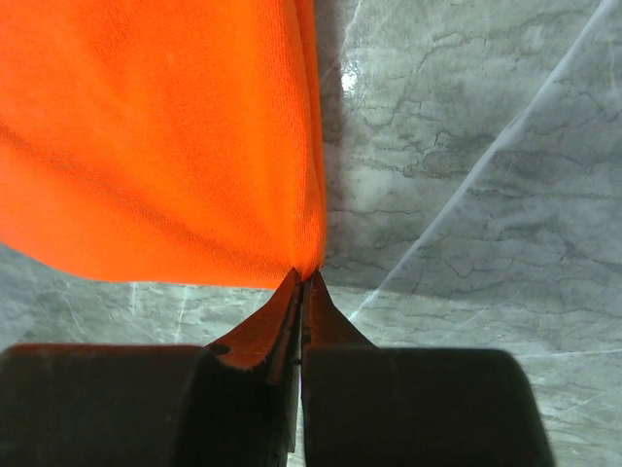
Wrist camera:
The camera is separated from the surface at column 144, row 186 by 0.130 m.
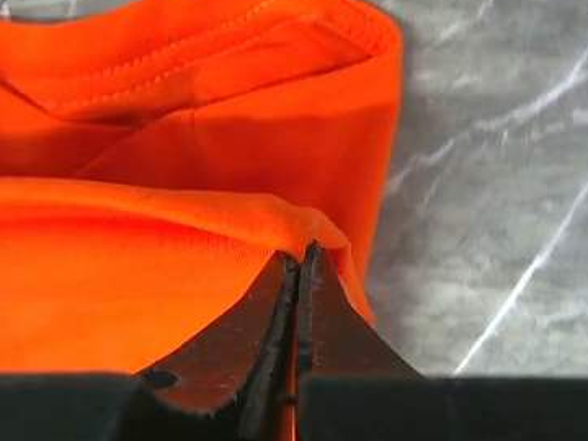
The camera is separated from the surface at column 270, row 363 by 0.086 m.
